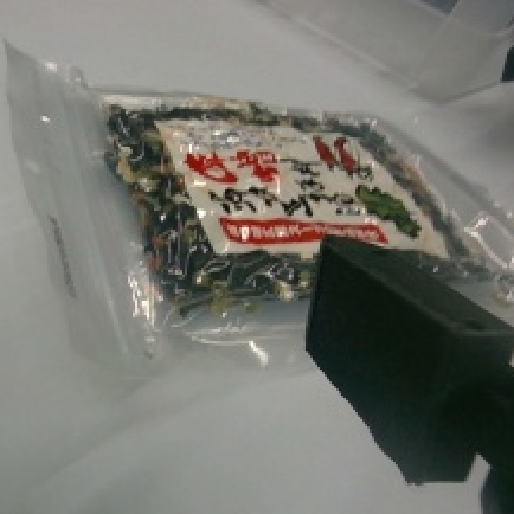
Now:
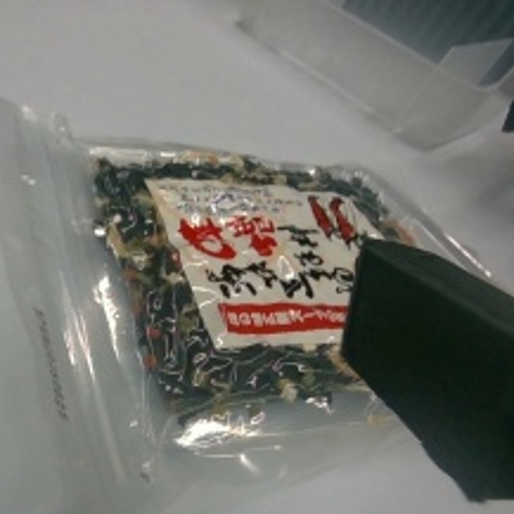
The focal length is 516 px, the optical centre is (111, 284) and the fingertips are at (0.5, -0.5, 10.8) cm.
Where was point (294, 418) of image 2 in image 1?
[290, 314]
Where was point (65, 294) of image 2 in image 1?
[77, 210]
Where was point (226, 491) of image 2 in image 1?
[223, 369]
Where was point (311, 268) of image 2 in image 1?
[311, 192]
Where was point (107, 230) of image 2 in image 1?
[117, 161]
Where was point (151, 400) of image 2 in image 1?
[155, 295]
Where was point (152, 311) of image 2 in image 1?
[158, 224]
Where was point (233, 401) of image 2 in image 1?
[231, 297]
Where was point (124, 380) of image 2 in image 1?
[130, 277]
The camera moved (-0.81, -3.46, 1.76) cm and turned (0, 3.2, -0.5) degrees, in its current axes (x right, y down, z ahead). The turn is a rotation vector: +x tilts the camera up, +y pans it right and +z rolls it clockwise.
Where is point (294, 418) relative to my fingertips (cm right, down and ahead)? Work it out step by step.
Same point in image 1: (290, 314)
Lens distortion: small
Corrected for the turn = (290, 314) rotated by (0, -3.2, 0.5) degrees = (258, 315)
Disparity in y = 315 − 418 = -103 px
Pixels from centre = 315 − 284 = 31 px
Depth = (focal length × move down − pixels from centre × move ahead) ÷ disparity = (516 × (-3.46) − 31 × 1.76) ÷ (-103) = (-1785.36 − 54.56) ÷ (-103) = -1839.92 ÷ (-103) = 17.9 cm
Right of the camera = (x − centre x) × depth ÷ focal length = (294 − 111) × 17.9 ÷ 516 = 6.3 cm
Down from the camera = (y − centre y) × depth ÷ focal length = (418 − 284) × 17.9 ÷ 516 = 4.6 cm
From the fingertips = (right, down, depth) − fingertips = (6.3, 4.6, 17.9) − (0.5, -0.5, 10.8) = (5.8, 5.1, 7.1) cm
Would the fingertips close on that exact spot? no
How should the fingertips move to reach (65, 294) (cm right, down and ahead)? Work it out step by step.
Same point in image 1: (77, 210)
Lens distortion: small
Corrected for the turn = (77, 210) rotated by (0, -3.2, 0.5) degrees = (49, 209)
Disparity in y = 209 − 294 = -85 px
Pixels from centre = 209 − 284 = -75 px
Depth = (focal length × move down − pixels from centre × move ahead) ÷ disparity = (516 × (-3.46) − (-75) × 1.76) ÷ (-85) = (-1785.36 − (-132)) ÷ (-85) = -1653.36 ÷ (-85) = 19.5 cm
Right of the camera = (x − centre x) × depth ÷ focal length = (65 − 111) × 19.5 ÷ 516 = -1.7 cm
Down from the camera = (y − centre y) × depth ÷ focal length = (294 − 284) × 19.5 ÷ 516 = 0.4 cm
From the fingertips = (right, down, depth) − fingertips = (-1.7, 0.4, 19.5) − (0.5, -0.5, 10.8) = (-2.2, 0.9, 8.7) cm
Would the fingertips close on that exact spot? no
